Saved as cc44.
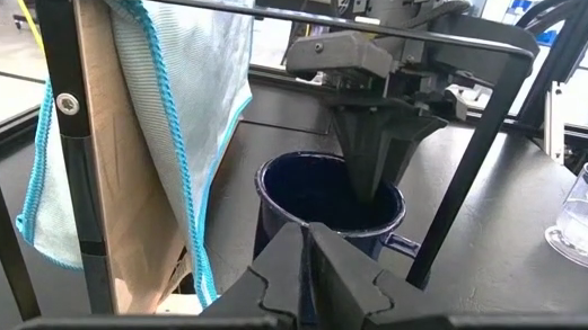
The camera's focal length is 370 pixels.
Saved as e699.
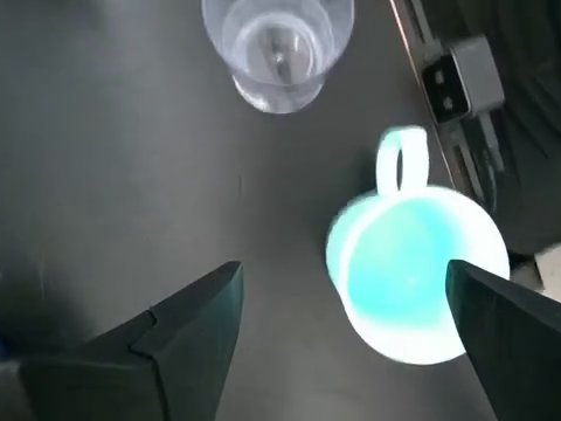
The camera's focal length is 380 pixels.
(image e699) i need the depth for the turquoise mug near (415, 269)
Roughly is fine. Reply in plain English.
From where the picture was taken, the turquoise mug near (415, 269) is about 28 cm away.

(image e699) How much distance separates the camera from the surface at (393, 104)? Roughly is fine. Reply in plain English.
From the lens, the surface at (393, 104) is about 27 cm away.

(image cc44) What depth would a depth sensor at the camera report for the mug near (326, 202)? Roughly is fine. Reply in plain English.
The mug near (326, 202) appears at a camera distance of 30 cm.

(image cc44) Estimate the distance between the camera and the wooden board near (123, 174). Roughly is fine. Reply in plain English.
The distance between the camera and the wooden board near (123, 174) comes out to 15 cm.

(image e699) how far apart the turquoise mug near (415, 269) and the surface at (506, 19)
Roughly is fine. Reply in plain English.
The surface at (506, 19) lies at a distance from the turquoise mug near (415, 269) of about 45 cm.

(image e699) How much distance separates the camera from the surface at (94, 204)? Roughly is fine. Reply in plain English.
Looking through the camera, the surface at (94, 204) is about 27 cm away.

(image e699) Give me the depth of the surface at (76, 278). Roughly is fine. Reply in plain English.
Seen from the camera, the surface at (76, 278) lies at a depth of 27 cm.

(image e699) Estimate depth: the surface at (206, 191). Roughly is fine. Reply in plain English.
The surface at (206, 191) appears at a camera distance of 27 cm.

